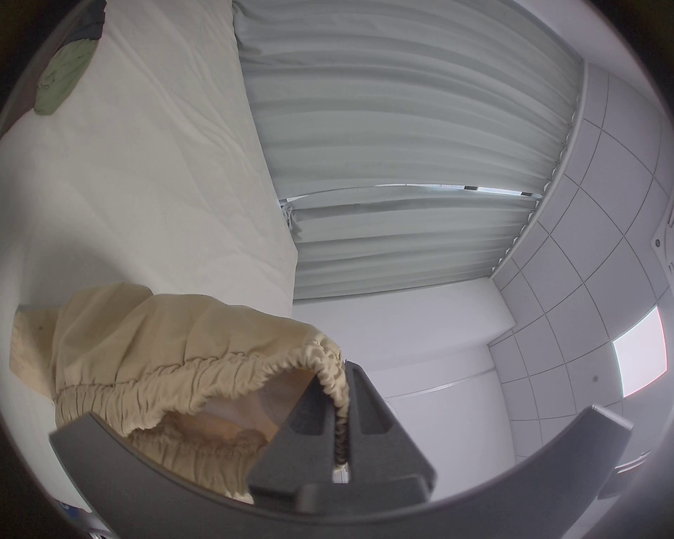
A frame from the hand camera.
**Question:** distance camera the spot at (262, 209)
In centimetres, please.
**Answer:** 90.2

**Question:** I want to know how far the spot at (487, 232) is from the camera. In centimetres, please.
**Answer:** 151.9

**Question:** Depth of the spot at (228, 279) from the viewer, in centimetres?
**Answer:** 54.9

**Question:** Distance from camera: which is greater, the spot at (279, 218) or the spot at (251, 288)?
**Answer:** spot at (279, 218)

